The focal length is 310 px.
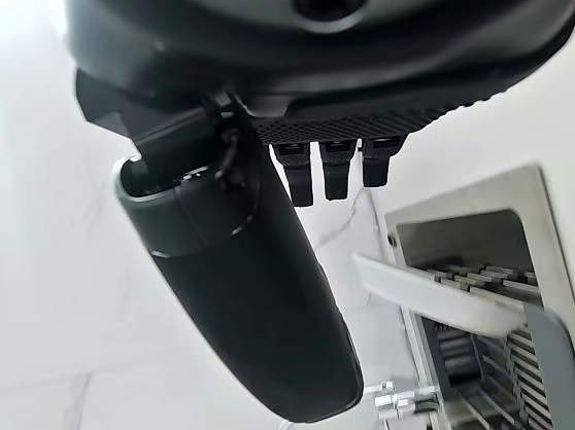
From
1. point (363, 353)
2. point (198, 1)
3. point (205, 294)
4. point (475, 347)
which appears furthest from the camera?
point (363, 353)

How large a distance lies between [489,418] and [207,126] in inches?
19.62

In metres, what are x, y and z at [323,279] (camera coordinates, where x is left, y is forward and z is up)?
(-0.009, 0.074, -0.016)

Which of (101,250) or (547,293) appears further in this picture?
(101,250)

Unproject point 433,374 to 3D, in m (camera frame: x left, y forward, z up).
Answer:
(-0.210, 0.435, -0.231)

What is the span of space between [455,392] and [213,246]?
0.49 metres

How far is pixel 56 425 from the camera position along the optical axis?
0.60 m

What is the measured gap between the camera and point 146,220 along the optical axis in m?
0.06

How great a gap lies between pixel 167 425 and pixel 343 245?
1.586ft

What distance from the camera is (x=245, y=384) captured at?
7.6cm

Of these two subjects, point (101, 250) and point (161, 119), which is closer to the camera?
point (161, 119)

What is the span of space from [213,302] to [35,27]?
34.75 inches

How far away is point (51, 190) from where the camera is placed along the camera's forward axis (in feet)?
2.08

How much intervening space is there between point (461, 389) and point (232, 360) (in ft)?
1.55

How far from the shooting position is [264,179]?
0.207 ft

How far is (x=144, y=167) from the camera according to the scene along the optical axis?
0.204 feet

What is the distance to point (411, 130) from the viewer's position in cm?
7.6

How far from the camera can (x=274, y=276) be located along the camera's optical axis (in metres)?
0.07

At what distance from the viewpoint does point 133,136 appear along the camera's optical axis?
0.194 ft

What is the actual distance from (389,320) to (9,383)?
752 millimetres

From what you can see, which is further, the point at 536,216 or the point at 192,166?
the point at 536,216

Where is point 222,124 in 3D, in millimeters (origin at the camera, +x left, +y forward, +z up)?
(13, 61, 17)

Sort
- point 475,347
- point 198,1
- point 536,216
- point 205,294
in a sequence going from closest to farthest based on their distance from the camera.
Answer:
point 198,1, point 205,294, point 536,216, point 475,347
